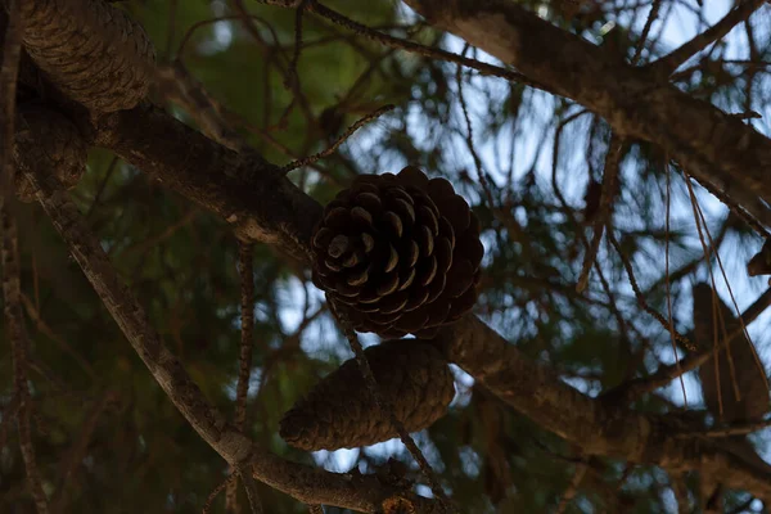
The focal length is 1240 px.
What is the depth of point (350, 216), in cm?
50.8
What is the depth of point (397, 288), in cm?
50.6
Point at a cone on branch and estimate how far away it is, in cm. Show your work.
Pixel: (398, 253)
Endpoints: (324, 210), (476, 300)
Size in pixels = √((476 − 324)² + (300 − 210)²) = 177 px
True size ≈ 7.3 cm
Depth = focal length × true size ÷ size in pixels = 1240 × 7.3 ÷ 177 = 51.1 cm
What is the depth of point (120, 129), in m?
0.505
